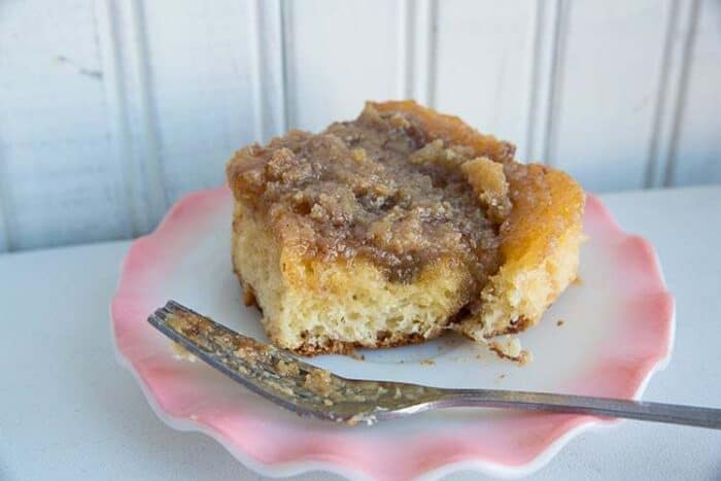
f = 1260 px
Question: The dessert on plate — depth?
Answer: Somewhere near 320mm.

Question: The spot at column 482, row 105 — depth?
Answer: Somewhere near 422mm.

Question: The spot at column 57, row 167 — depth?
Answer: Somewhere near 398mm.

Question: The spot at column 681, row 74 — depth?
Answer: Somewhere near 433mm.

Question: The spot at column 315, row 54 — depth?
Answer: Somewhere near 399mm.

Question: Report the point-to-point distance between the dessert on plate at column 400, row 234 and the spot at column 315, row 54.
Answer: My estimate is 101mm.

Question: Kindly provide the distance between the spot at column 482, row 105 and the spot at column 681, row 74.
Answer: approx 71mm

